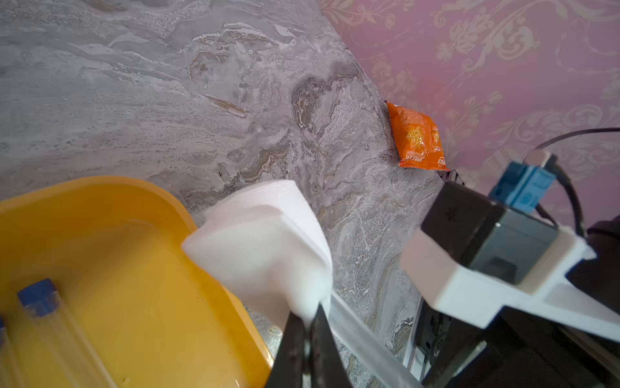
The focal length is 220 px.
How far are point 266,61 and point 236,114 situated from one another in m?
0.102

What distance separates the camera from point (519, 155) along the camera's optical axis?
1.669 ft

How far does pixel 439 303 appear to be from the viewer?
0.080m

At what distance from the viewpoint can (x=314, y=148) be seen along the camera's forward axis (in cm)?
31.8

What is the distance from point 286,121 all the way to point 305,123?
0.034 meters

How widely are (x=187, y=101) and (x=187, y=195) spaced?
9.7cm

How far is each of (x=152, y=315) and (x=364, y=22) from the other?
0.592 meters

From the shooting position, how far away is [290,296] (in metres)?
0.083

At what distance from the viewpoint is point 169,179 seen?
20.4cm

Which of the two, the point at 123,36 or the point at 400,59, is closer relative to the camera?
the point at 123,36

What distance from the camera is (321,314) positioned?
85 mm

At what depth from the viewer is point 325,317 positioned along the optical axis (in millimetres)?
84

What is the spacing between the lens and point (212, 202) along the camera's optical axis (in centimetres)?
22.0

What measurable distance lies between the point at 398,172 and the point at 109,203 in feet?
1.407

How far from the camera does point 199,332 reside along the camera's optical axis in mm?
183

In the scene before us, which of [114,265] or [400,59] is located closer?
[114,265]

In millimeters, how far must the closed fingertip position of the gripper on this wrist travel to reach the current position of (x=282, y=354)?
29

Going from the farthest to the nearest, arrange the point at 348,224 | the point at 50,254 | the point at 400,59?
the point at 400,59 → the point at 348,224 → the point at 50,254

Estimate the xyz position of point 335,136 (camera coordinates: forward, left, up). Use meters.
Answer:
(0.352, -0.047, 0.082)

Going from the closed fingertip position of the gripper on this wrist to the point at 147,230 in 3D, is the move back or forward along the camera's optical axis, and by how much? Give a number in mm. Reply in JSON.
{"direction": "forward", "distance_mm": 87}

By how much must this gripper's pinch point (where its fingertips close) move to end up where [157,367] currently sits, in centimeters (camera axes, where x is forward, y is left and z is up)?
(6.9, 11.3, -7.5)

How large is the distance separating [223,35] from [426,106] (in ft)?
1.558

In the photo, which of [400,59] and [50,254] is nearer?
[50,254]

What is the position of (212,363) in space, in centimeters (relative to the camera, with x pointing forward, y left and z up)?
(18.3, 8.0, -13.6)

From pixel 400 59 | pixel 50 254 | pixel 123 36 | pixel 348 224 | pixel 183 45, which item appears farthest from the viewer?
pixel 400 59

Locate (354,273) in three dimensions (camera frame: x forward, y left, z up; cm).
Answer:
(30.3, -6.5, -10.8)

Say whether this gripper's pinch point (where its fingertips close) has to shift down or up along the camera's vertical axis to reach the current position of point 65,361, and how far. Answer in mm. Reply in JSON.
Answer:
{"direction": "down", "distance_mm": 55}
